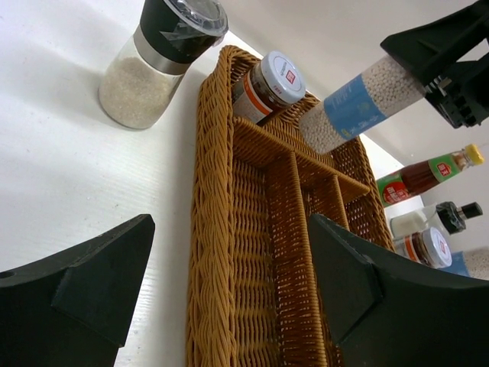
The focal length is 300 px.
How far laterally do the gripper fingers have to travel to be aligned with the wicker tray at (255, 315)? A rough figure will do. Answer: Looks like 2 centimetres right.
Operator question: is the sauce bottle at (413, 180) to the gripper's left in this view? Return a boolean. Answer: false
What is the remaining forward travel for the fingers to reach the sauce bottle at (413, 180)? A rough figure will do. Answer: About 24 centimetres along the axis.
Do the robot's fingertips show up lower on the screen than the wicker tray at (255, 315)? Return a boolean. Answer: False.
